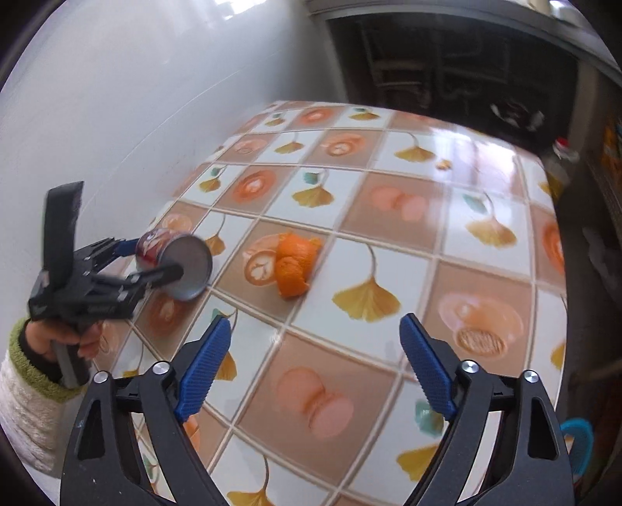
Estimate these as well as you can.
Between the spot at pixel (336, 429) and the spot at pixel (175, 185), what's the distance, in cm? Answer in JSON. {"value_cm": 49.2}
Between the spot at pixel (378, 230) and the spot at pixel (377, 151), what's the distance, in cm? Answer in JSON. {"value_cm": 13.5}
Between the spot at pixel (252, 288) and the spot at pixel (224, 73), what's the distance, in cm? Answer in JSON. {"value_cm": 52.7}
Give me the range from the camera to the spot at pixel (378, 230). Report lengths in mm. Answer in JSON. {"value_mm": 221}
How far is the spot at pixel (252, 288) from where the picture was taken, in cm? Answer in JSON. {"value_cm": 22.2}
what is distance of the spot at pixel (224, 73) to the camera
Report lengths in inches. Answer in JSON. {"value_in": 16.2}
